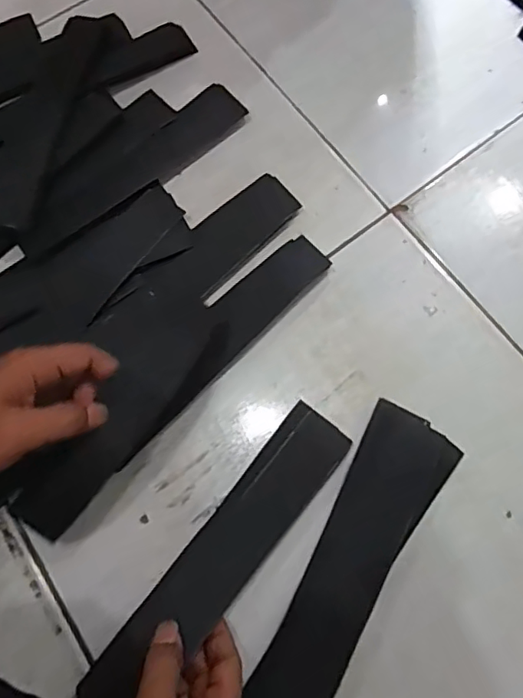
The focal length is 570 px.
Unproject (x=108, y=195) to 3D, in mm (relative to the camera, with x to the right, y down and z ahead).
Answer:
(-138, -142, 520)

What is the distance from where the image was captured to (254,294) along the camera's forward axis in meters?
0.51

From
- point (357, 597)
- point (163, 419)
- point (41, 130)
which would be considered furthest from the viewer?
point (41, 130)

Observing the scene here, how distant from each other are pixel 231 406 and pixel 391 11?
448mm

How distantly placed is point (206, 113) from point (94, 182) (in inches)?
5.09

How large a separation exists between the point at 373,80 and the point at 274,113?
11.2 centimetres

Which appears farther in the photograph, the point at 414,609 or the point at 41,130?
the point at 41,130

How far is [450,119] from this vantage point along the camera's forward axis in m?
0.54

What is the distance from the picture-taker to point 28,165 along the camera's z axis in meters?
0.54

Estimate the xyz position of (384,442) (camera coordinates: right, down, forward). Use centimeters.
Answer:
(9.8, 6.9, 46.3)

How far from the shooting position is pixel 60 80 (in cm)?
55.6

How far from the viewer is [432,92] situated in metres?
0.54

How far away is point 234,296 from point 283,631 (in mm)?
254

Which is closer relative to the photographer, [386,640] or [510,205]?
[386,640]

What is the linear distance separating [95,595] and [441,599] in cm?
25.5

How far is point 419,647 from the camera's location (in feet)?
1.48

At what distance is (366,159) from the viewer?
533mm

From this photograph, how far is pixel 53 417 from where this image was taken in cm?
37.9

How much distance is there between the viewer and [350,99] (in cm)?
54.8

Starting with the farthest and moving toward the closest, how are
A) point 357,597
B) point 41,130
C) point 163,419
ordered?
point 41,130
point 163,419
point 357,597

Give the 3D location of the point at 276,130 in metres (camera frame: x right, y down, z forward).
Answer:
(0.015, -0.218, 0.540)

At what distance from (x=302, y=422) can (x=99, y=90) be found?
376mm
